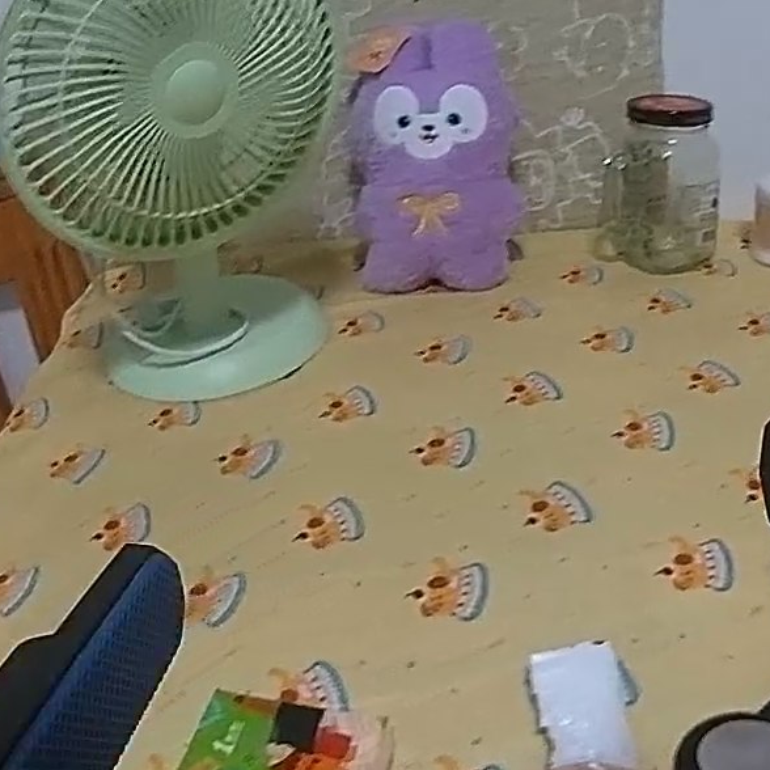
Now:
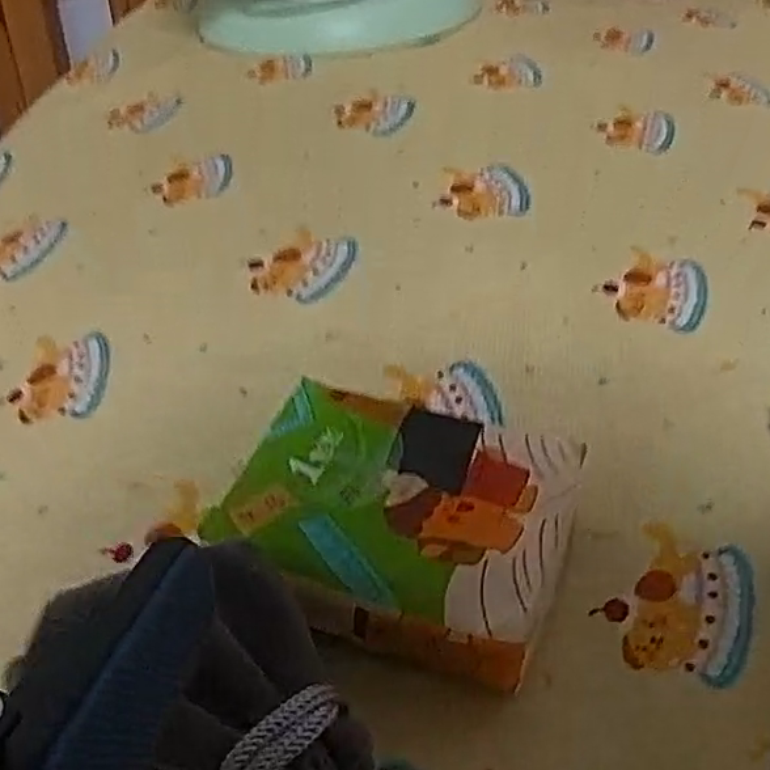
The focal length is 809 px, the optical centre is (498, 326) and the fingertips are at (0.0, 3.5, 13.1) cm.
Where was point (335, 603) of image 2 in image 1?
out of view
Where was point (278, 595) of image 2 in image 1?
out of view
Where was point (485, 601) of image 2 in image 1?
out of view
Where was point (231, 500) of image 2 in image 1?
[182, 768]
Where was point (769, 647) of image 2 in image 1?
out of view
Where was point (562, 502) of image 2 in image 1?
[374, 752]
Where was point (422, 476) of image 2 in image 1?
[290, 744]
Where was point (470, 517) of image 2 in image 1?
[318, 766]
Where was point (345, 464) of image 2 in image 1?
[245, 742]
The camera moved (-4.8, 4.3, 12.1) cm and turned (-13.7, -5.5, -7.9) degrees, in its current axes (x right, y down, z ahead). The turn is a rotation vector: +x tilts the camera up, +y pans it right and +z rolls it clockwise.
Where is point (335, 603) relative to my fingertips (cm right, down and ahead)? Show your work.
Same point in image 1: out of view, so can't triangulate
Depth by eye ≈ 14.7 cm
Right of the camera ≈ -3.1 cm
Down from the camera ≈ 5.3 cm
Offset = (right, down, depth) - fingertips = (-3.1, 5.3, 14.7) - (0.0, 3.5, 13.1) = (-3.1, 1.8, 1.6) cm
Between the fingers? no
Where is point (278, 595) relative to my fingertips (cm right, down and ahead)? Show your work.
Same point in image 1: out of view, so can't triangulate
Depth by eye ≈ 13.6 cm
Right of the camera ≈ -4.0 cm
Down from the camera ≈ 4.8 cm
Offset = (right, down, depth) - fingertips = (-4.0, 4.8, 13.6) - (0.0, 3.5, 13.1) = (-4.0, 1.3, 0.5) cm
Between the fingers? maybe
